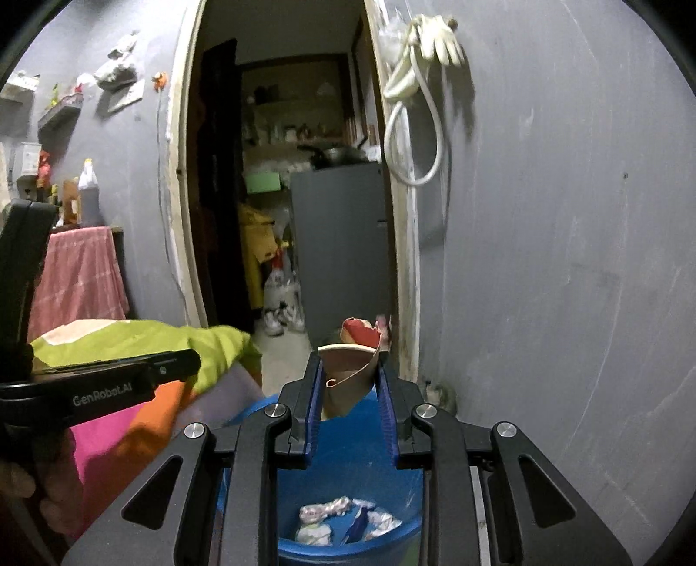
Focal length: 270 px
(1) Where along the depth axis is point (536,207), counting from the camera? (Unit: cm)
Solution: 37.9 centimetres
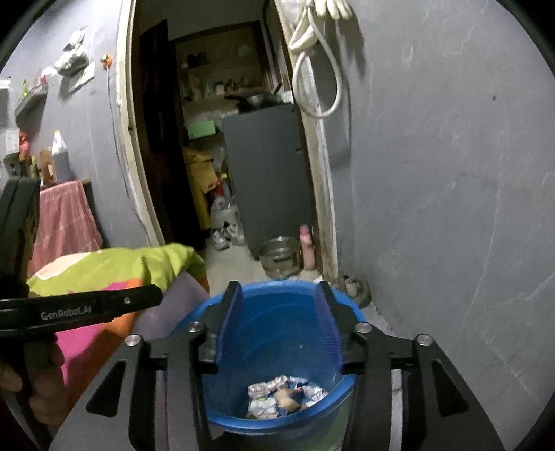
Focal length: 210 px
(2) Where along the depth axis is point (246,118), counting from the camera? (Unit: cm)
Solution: 97.7 centimetres
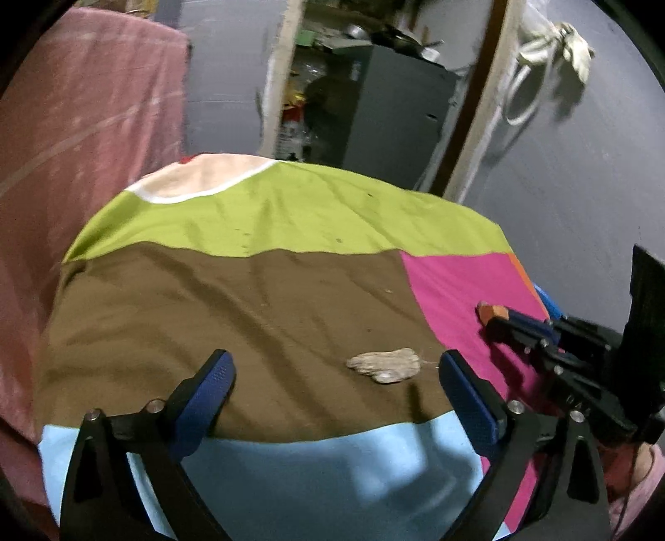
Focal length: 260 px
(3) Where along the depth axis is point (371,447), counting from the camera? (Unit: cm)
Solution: 9.7 centimetres
